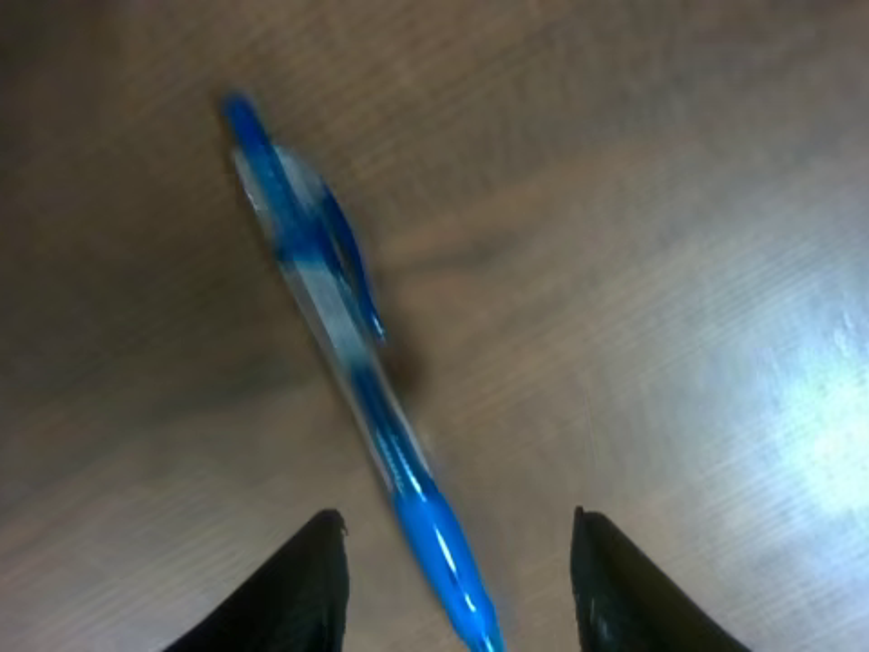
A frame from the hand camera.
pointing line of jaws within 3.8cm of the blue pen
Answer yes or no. no
